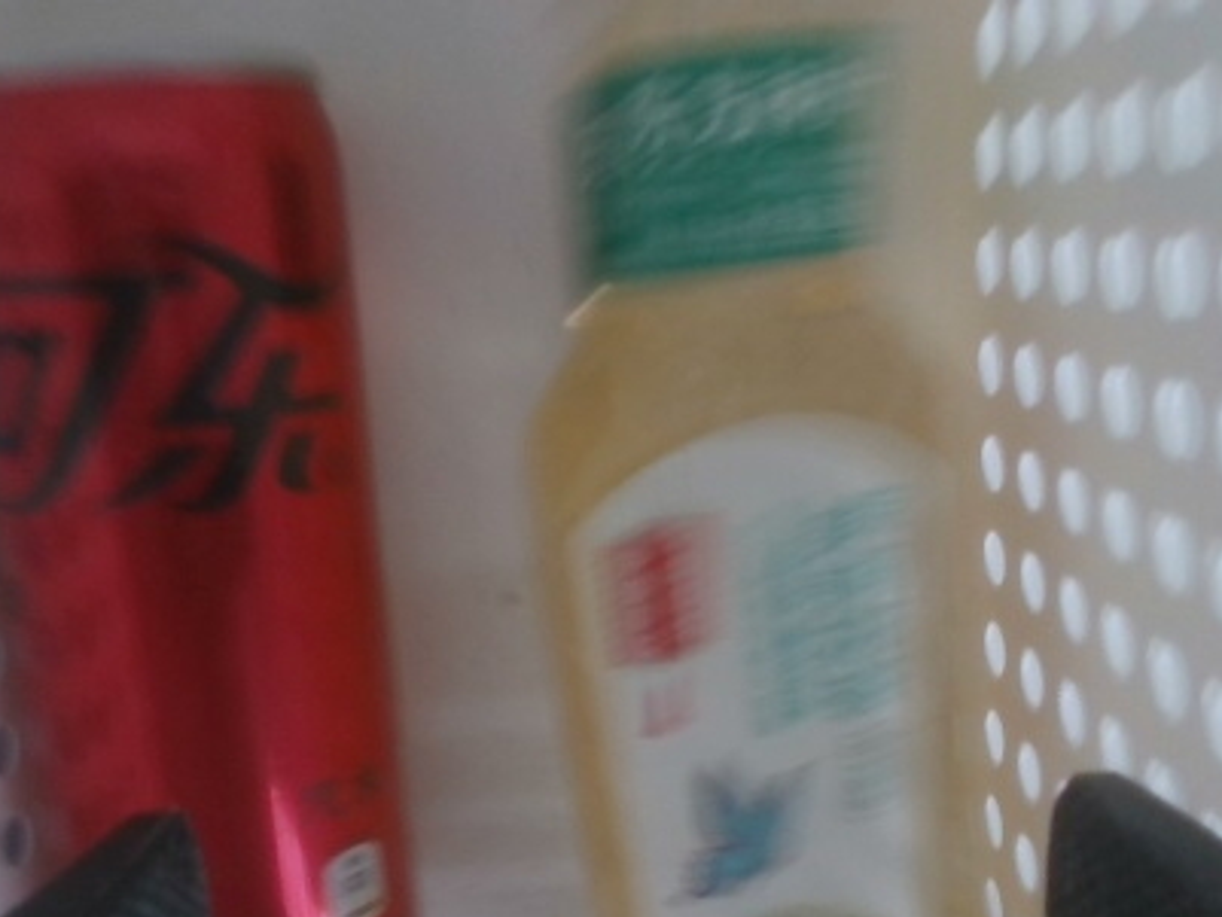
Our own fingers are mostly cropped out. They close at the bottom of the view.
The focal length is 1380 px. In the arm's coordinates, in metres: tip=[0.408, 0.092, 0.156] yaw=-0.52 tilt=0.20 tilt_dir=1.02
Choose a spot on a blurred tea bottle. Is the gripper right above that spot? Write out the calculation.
Blurred tea bottle: pixel (760, 583)
Where the gripper would land: (621, 675)
Offset right in the image ≈ 0.020 m
Offset up in the image ≈ 0.014 m
Image right, in the arm's axes = (cos(yaw), sin(yaw)) = (cos(-0.52), sin(-0.52)) = (0.868, -0.497)
Image up, in the arm's axes = (-sin(yaw), cos(yaw)) = (0.497, 0.868)
Move = offset right · image right + offset up · image up = 0.020 · (0.868, -0.497) + 0.014 · (0.497, 0.868) = (0.024, 0.002) m
Goal = tip + move = (0.408, 0.092) + (0.024, 0.002) = (0.432, 0.094) m
Length of the move = √(0.024² + 0.002²) = 0.024 m
Lined up (within 0.02 m)? 0.024 ≥ 0.02, so no
